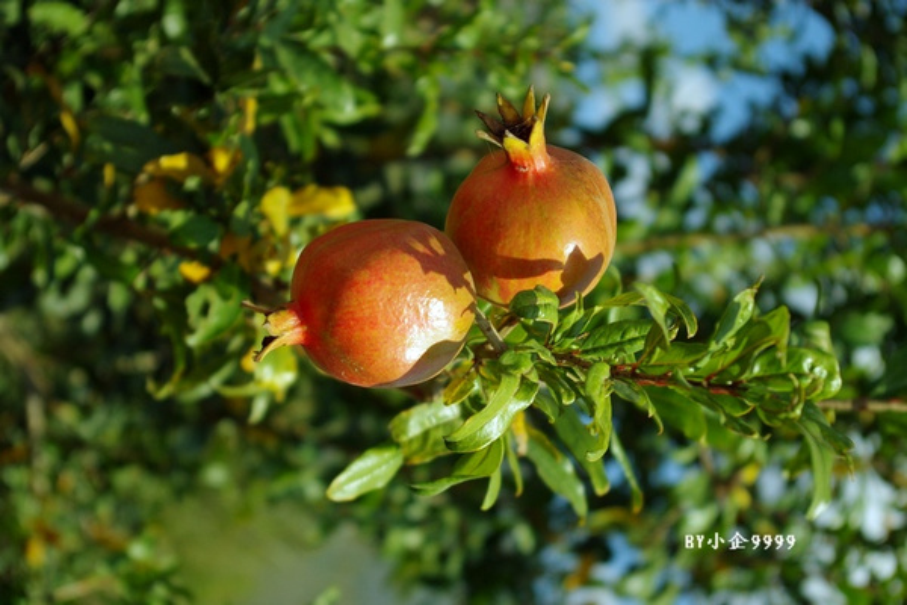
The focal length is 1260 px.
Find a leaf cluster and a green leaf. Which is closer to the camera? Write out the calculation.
Leaf cluster: at (596, 378), depth ≈ 50.3 cm
Green leaf: at (818, 465), depth ≈ 56.8 cm
Compare the depths: 50.3 < 56.8
Closer to the camera: leaf cluster
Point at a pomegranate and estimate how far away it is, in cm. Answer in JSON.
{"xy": [377, 303], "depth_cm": 48.8}
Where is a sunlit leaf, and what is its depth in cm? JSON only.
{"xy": [557, 472], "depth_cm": 62.2}
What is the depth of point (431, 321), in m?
0.49
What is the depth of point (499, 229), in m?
0.51
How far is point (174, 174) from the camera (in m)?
0.66
